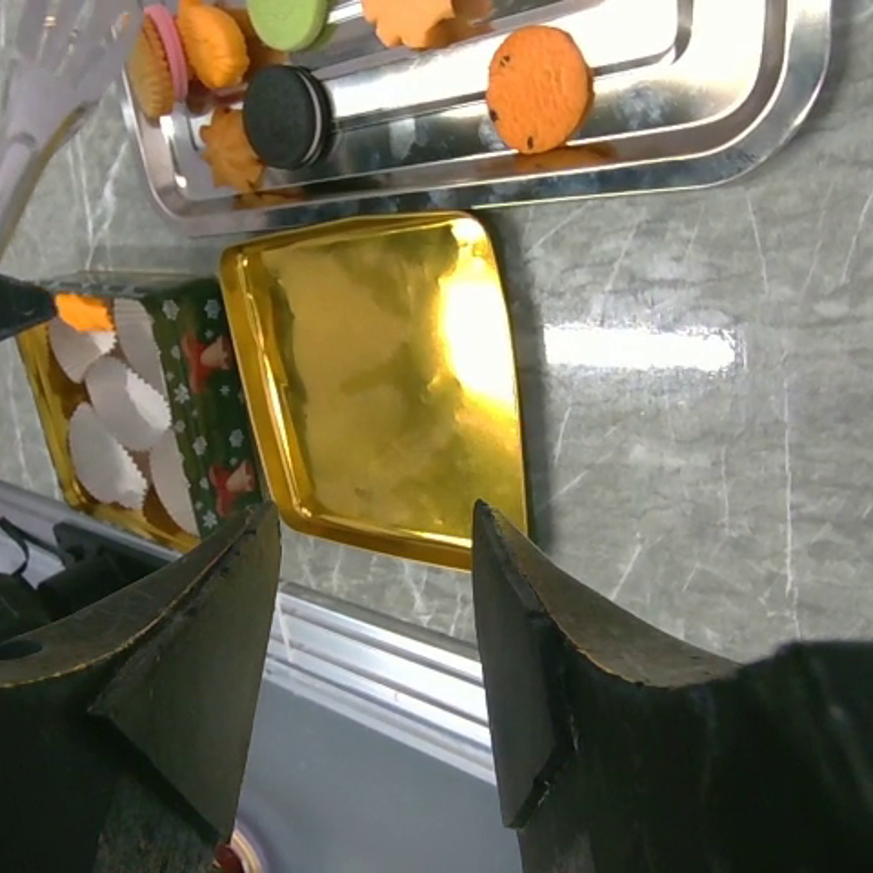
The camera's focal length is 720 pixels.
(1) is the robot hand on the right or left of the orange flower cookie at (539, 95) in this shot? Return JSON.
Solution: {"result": "left"}
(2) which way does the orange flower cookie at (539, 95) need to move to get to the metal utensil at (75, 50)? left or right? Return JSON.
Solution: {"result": "left"}
